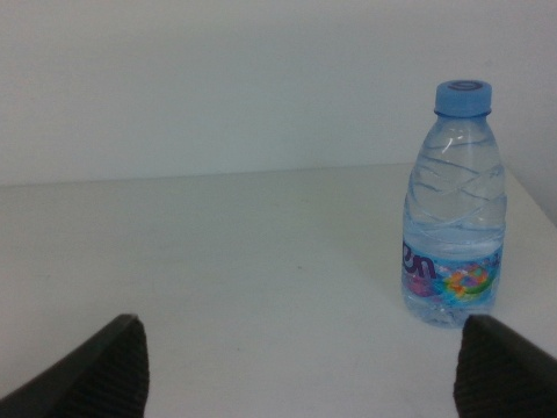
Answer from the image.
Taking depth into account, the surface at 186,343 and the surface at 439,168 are 217 millimetres apart.
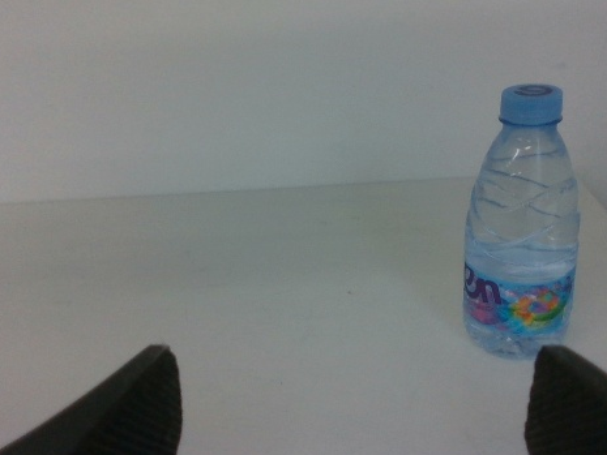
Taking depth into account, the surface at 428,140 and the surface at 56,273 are 387 millimetres apart.
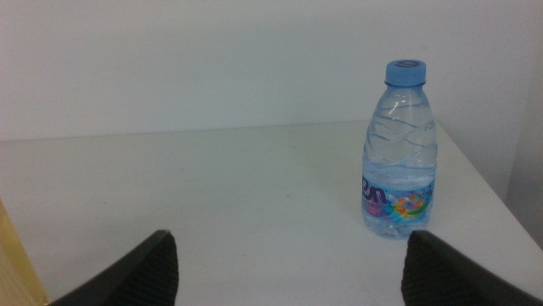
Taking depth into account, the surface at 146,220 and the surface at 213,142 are 208 millimetres apart.
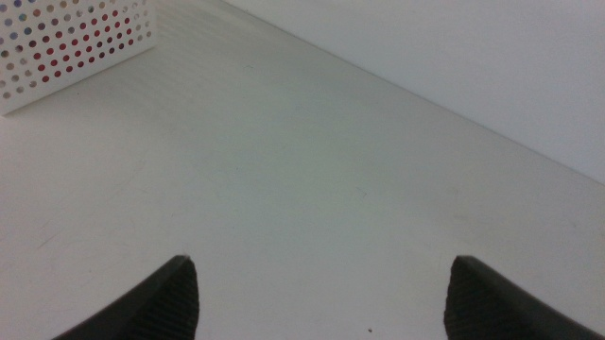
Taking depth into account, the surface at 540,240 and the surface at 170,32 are 615 millimetres apart.
